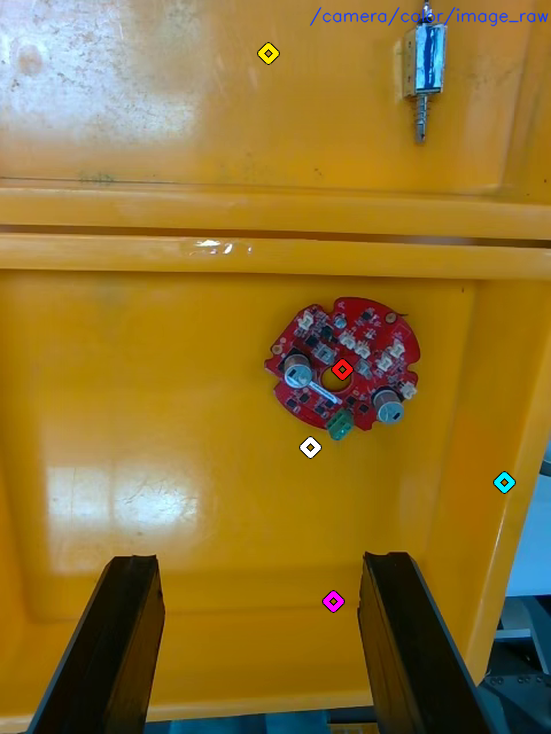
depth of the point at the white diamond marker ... 30.8 cm
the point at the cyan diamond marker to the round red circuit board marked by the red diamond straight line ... 11.3 cm
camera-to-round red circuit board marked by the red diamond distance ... 29.0 cm
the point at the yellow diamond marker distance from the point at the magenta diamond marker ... 37.7 cm
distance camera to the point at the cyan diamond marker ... 25.7 cm
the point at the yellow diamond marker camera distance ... 22.8 cm
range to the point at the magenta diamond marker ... 35.7 cm
